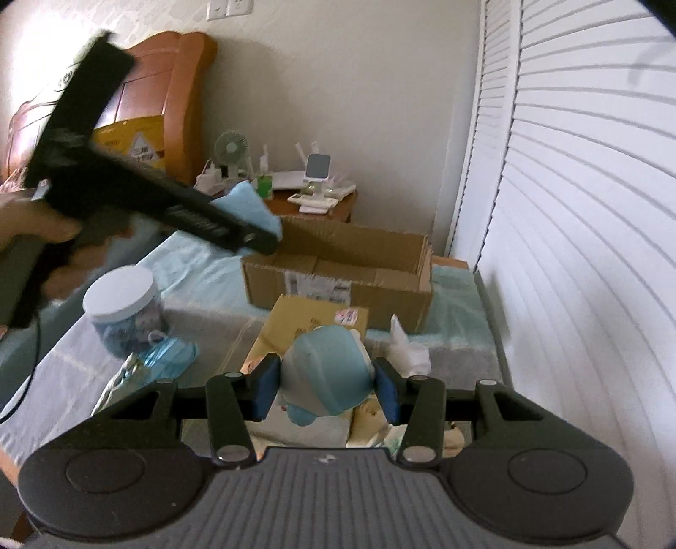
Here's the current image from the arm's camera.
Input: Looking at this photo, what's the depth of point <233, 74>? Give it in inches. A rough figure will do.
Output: 34 inches.
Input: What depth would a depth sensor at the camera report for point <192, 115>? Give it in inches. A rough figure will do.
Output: 32 inches.
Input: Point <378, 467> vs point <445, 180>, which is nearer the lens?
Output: Point <378, 467>.
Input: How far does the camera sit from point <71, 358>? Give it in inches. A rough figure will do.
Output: 12 inches.
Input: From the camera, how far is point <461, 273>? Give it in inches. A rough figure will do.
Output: 19 inches.
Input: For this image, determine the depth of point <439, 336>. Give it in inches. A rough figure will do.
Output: 14 inches.
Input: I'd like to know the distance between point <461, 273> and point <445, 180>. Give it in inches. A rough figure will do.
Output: 22 inches.
